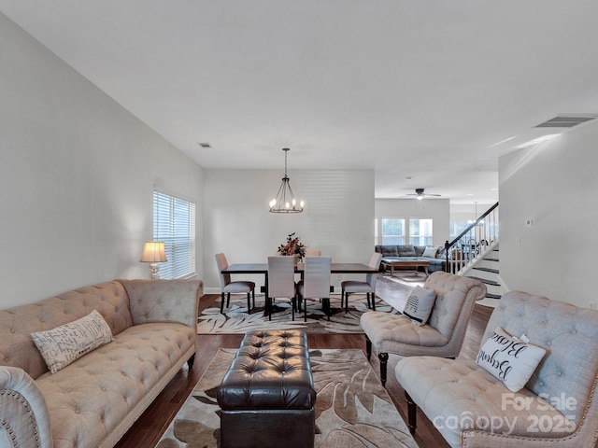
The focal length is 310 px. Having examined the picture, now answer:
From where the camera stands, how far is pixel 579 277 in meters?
4.05

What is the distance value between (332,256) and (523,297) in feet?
15.4

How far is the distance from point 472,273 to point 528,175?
2.58m

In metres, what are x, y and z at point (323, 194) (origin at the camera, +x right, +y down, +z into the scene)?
(0.55, -0.65, 6.73)

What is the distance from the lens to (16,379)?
3.94 feet

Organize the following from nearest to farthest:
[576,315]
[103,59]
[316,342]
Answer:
1. [576,315]
2. [103,59]
3. [316,342]

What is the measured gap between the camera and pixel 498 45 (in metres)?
2.29

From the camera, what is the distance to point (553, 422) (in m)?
1.51

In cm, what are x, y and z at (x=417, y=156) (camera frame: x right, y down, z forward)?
(217, -124, 562)

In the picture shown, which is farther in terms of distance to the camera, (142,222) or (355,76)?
(142,222)

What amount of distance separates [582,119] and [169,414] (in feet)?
17.9

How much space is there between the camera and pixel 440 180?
805 centimetres

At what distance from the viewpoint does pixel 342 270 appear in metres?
4.92

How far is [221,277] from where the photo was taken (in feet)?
16.3

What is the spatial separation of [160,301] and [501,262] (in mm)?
5595

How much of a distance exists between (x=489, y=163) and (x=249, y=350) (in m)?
6.05

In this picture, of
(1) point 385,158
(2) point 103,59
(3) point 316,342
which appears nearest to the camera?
(2) point 103,59

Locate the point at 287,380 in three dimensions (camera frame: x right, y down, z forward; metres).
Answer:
(-0.07, 0.96, 1.87)

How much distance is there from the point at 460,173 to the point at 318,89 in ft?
17.7

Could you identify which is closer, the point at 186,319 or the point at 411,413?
the point at 411,413

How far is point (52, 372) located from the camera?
1871mm

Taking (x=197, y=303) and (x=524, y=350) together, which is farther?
(x=197, y=303)

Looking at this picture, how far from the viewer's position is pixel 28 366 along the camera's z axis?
182 centimetres
